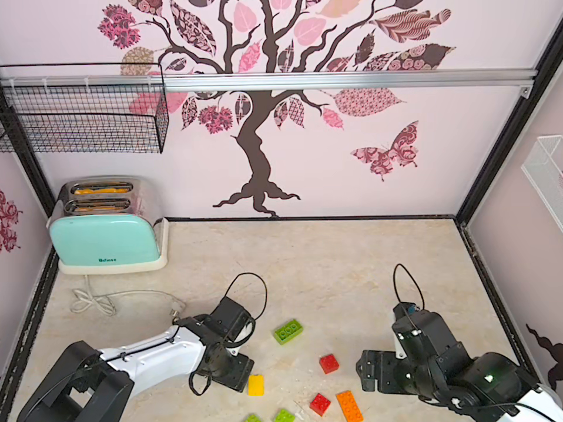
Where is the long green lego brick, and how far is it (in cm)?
(285, 335), 97.7 cm
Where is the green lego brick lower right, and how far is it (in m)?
(284, 419), 0.856 m
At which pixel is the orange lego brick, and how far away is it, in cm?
(348, 402), 88.9 cm
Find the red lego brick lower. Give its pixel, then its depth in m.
(320, 404), 0.872 m
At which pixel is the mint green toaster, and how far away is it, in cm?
(96, 219), 100.6 cm
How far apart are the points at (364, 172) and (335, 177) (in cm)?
8.0
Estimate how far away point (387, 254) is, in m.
1.163
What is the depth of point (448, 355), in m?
0.567
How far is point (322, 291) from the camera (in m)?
1.080
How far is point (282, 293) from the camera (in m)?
1.074
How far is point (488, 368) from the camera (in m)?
0.526
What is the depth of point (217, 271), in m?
1.124
